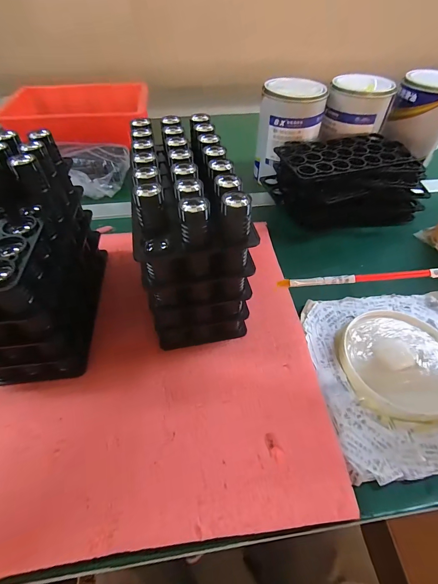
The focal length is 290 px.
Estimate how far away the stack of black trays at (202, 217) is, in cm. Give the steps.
Edges: (195, 114), (208, 343)
Physical size: about 25.1 cm
Apparent size = sqrt((208 - 195)^2 + (343 - 114)^2) = 229 px
Distance = focal length * physical size / apparent size = 290 * 25.1 / 229 = 31.8 cm
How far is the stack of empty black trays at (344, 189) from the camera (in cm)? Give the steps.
Edges: (261, 183), (425, 172)
Physical size: about 26.7 cm
Apparent size = sqrt((425 - 261)^2 + (183 - 172)^2) = 164 px
Distance = focal length * physical size / apparent size = 290 * 26.7 / 164 = 47.2 cm
